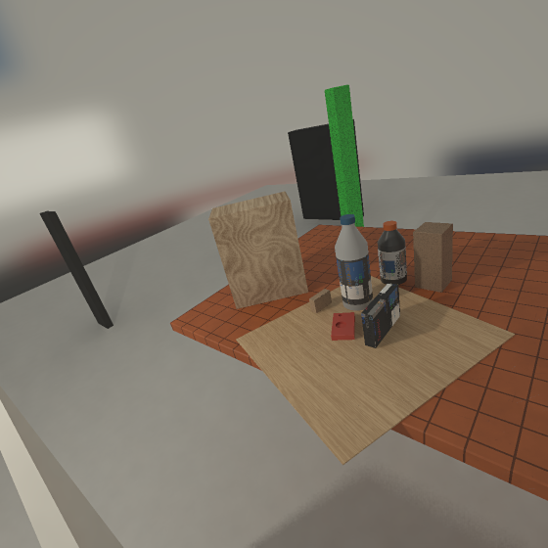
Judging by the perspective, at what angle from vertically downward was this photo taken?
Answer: around 65°
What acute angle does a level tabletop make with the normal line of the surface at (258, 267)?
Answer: around 0°
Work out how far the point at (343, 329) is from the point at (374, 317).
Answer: around 93 mm
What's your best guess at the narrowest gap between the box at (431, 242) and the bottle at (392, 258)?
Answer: around 29 mm
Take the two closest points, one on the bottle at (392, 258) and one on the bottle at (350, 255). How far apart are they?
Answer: around 65 mm
